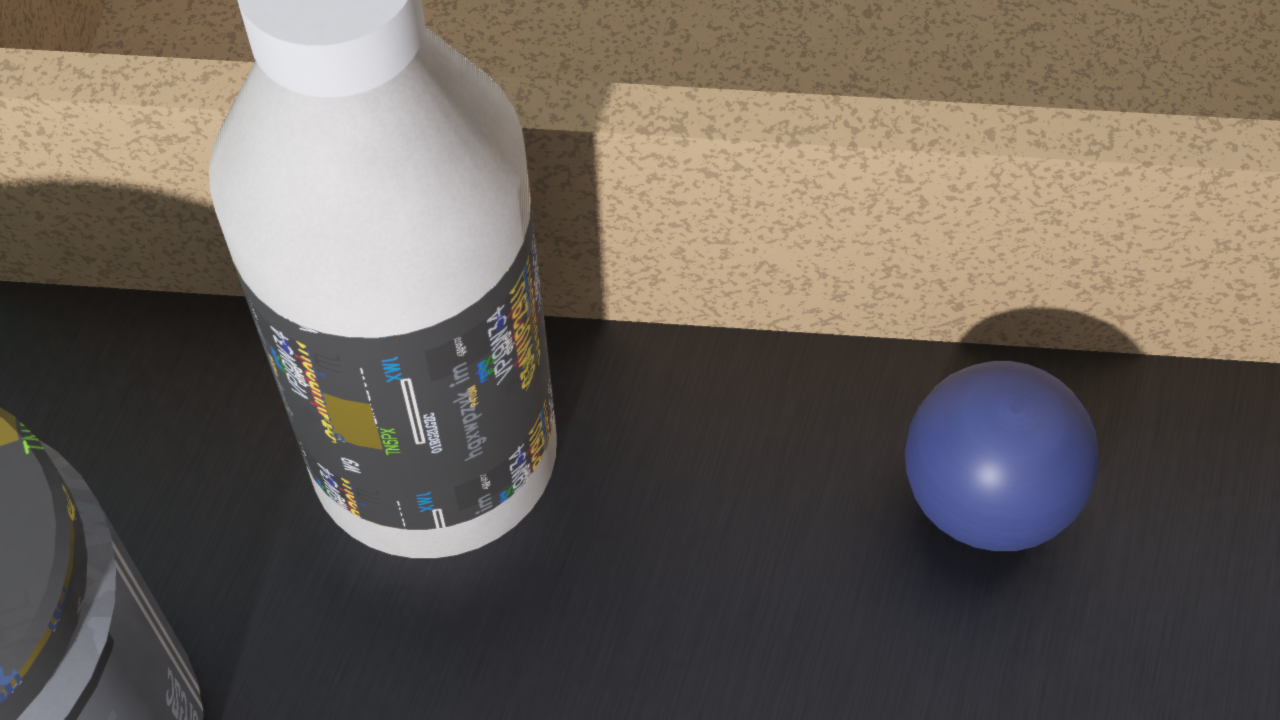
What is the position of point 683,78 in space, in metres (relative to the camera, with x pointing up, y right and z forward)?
(0.076, 0.012, 0.501)

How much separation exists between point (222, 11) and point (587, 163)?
158mm

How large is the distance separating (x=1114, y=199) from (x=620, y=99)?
0.361 ft

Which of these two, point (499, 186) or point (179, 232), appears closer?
point (499, 186)

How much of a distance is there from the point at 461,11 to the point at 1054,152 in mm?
189

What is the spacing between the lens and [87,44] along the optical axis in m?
0.506

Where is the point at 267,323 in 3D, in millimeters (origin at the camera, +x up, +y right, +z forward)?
(7, -72, 361)

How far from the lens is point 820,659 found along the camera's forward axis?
417mm

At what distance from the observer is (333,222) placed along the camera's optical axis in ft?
1.076

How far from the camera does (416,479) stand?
0.398 meters

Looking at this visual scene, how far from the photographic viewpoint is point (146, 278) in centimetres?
46.7

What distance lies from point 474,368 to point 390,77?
76 mm

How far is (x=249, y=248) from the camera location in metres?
0.338

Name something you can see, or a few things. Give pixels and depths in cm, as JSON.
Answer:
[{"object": "bottle", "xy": [390, 271], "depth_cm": 33.4}]

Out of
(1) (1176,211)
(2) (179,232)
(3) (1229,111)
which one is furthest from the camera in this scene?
(3) (1229,111)

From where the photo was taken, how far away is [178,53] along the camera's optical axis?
50.8cm

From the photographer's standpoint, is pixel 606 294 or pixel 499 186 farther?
pixel 606 294

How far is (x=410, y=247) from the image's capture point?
1.091 feet
